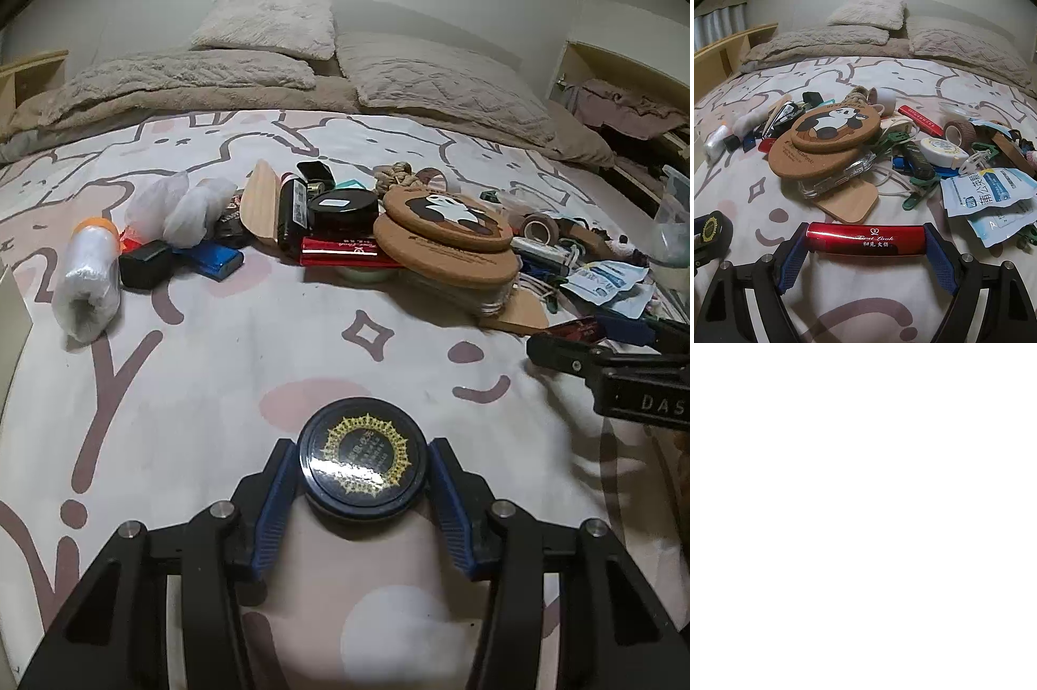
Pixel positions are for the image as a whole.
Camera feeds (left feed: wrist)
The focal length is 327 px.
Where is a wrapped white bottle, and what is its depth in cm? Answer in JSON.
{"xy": [90, 277], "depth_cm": 12.3}
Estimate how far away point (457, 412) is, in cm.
15.0
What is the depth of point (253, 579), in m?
0.064
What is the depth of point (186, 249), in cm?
18.3
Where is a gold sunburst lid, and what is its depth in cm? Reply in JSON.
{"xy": [363, 459], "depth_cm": 11.0}
